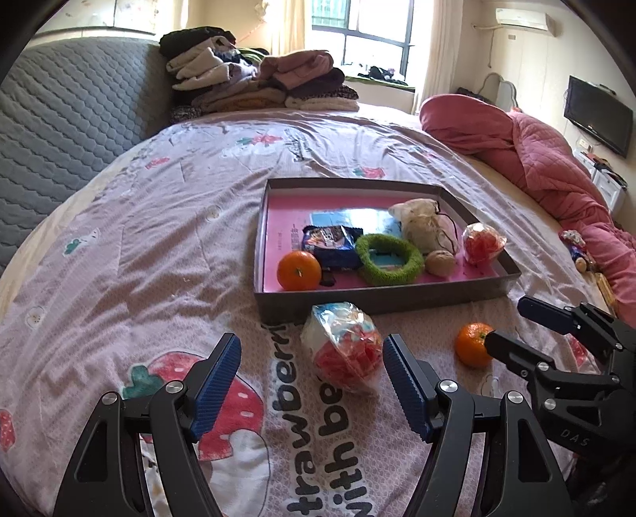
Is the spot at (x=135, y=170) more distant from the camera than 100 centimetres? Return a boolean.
false
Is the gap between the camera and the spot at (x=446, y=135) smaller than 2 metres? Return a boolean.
true
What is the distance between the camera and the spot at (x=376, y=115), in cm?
about 104.6 centimetres
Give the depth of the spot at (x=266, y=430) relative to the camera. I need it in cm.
about 13.8 centimetres
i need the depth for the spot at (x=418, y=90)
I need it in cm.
about 215.1 centimetres
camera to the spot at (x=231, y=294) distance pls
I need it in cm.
about 22.7 centimetres
